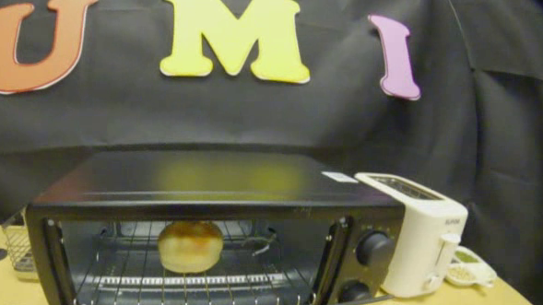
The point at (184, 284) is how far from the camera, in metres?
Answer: approximately 0.305 m
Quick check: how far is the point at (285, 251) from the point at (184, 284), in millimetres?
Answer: approximately 135 mm
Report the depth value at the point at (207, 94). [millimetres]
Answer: approximately 621 mm
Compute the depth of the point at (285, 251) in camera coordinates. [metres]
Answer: approximately 0.358 m
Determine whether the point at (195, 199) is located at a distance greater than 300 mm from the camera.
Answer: no
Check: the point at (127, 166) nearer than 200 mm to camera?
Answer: no
